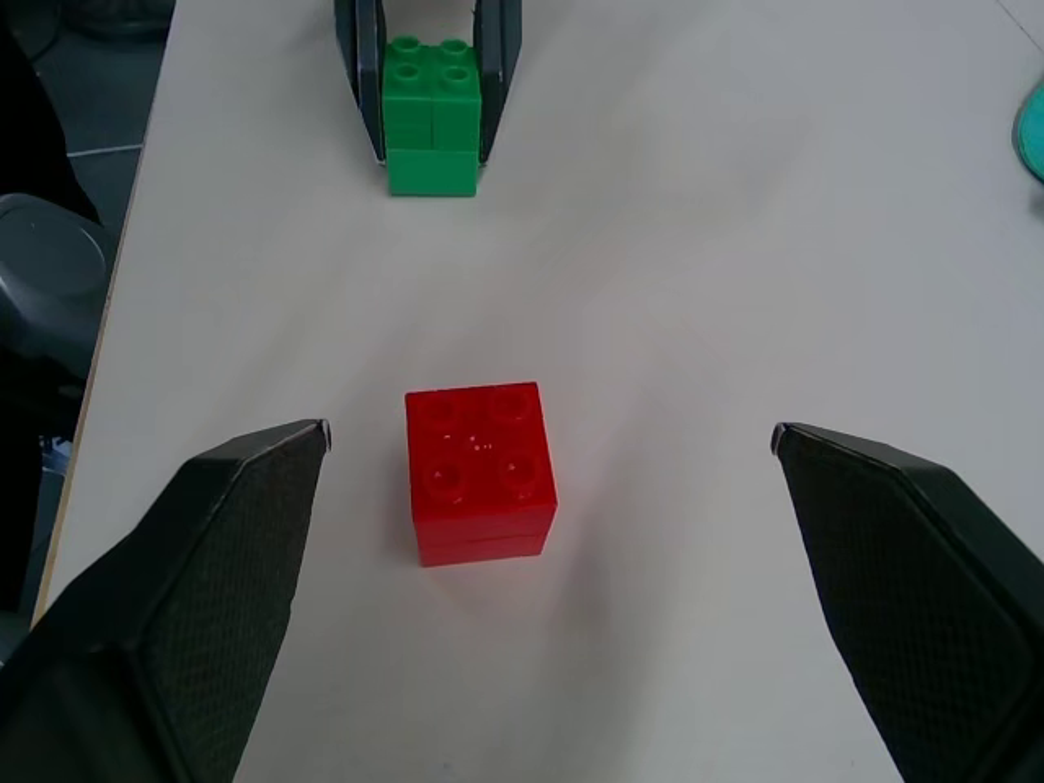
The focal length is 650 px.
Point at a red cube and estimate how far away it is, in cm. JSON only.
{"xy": [483, 501], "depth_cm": 13.4}
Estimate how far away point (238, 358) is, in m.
0.188
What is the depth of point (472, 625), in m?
0.154
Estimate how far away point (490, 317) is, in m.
0.200
